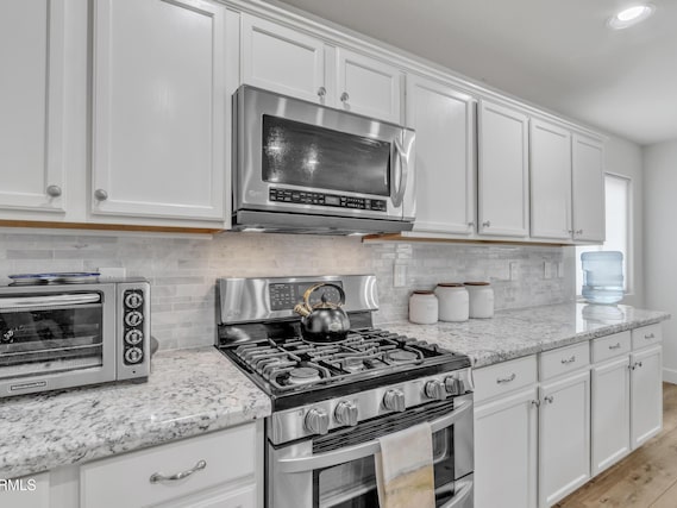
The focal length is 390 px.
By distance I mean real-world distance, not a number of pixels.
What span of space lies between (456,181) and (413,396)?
1230 millimetres

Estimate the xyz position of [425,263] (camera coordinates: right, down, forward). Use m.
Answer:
(0.53, 0.06, 2.42)

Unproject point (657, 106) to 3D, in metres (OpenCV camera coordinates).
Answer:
(2.59, -1.20, 3.24)

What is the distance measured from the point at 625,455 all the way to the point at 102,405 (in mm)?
2892

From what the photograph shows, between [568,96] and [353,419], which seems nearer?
[353,419]

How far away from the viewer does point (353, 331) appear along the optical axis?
1.96 meters

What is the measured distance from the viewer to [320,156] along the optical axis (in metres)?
1.55

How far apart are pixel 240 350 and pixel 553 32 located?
7.52ft

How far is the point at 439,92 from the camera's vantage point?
205 centimetres

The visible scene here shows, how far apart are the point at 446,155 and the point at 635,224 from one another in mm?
3434

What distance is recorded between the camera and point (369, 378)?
125cm

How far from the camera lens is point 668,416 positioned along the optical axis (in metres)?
3.33

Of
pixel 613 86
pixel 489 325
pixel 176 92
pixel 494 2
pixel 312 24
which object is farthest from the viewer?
pixel 613 86

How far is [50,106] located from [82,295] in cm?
56

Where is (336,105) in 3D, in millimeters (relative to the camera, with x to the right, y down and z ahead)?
(-11, -641, 1691)

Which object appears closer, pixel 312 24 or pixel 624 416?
pixel 312 24

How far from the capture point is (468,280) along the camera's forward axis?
266cm

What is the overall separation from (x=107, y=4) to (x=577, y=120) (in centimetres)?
379

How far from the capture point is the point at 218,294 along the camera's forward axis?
167cm

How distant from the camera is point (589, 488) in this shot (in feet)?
7.53

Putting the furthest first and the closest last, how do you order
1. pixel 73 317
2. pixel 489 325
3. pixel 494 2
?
1. pixel 489 325
2. pixel 494 2
3. pixel 73 317

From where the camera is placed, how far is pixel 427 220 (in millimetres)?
1995
